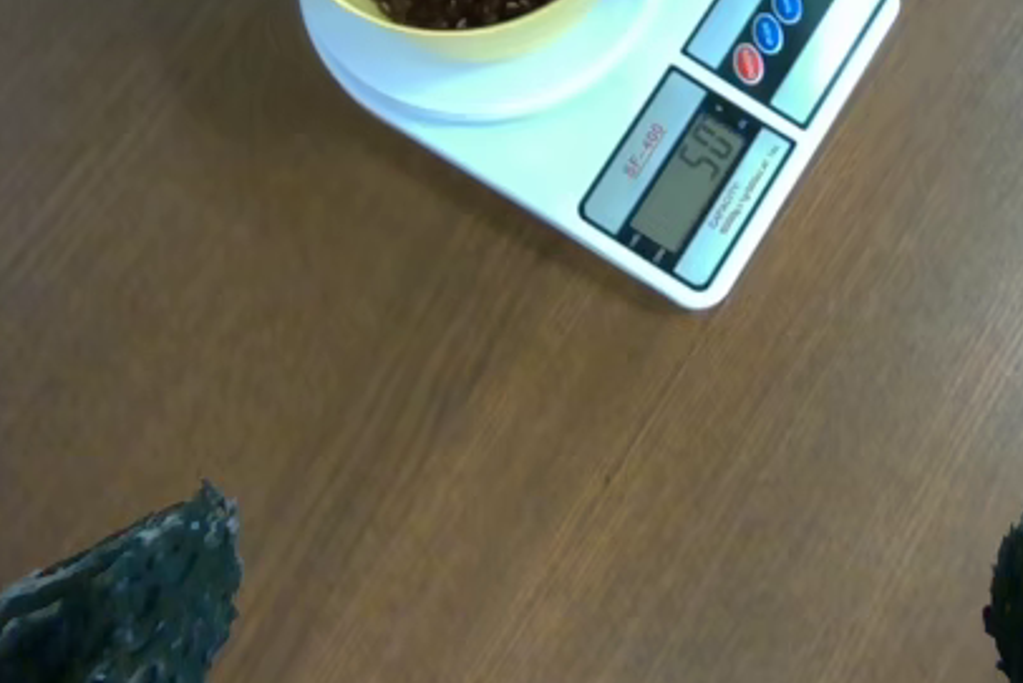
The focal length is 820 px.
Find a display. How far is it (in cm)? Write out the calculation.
Pixel: (709, 152)
Edges: (653, 238), (725, 126)
Span in the image = sqrt((725 - 653)^2 + (238 - 126)^2) = 133 px
True span: about 5.0 cm
Distance from the camera = focal length * true span / span in the image = 820 * 5.0 / 133 = 30.8 cm
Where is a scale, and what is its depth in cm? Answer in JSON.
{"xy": [641, 129], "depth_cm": 30.4}
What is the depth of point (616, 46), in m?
0.300
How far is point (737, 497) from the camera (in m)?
0.297
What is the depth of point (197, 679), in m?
0.087
